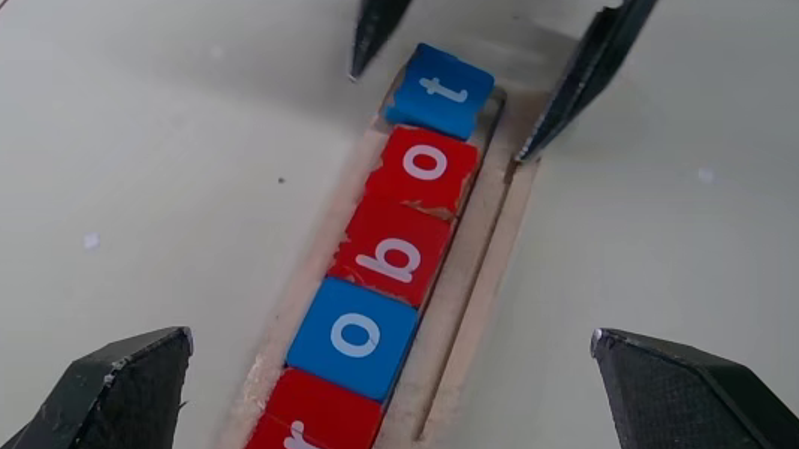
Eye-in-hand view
the red letter block located at 424,172 grasp width: 3.0 centimeters
